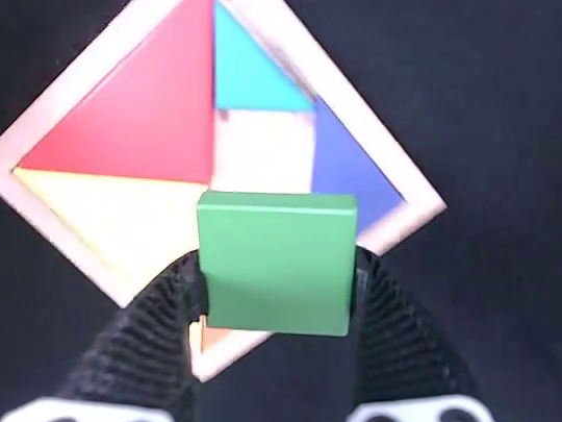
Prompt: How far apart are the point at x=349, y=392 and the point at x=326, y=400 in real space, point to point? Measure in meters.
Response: 0.011 meters

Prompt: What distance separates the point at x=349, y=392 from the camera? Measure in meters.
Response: 0.207 meters

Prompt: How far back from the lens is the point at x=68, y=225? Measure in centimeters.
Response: 17.7 centimeters

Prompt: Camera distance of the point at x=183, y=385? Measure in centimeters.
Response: 8.8 centimeters

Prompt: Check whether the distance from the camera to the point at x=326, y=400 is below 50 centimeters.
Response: yep

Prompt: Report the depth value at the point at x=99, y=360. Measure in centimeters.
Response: 9.1 centimeters

